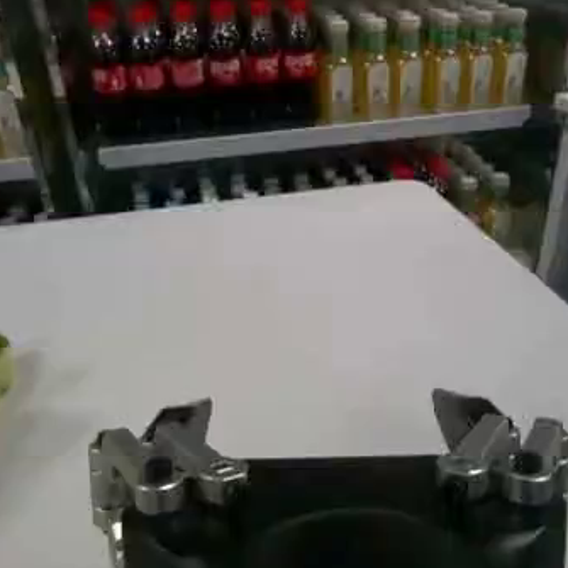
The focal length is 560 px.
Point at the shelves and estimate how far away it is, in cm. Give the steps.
Pixel: (273, 136)
Edges: (101, 159), (531, 114)
Apparent size = sqrt((531 - 101)**2 + (159 - 114)**2) = 432 px
Actual size ~ 87.2 cm
Depth = focal length * actual size / apparent size = 560 * 87.2 / 432 = 113.0 cm
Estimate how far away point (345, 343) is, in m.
0.398
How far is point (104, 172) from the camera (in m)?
1.064
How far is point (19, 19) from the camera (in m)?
0.845
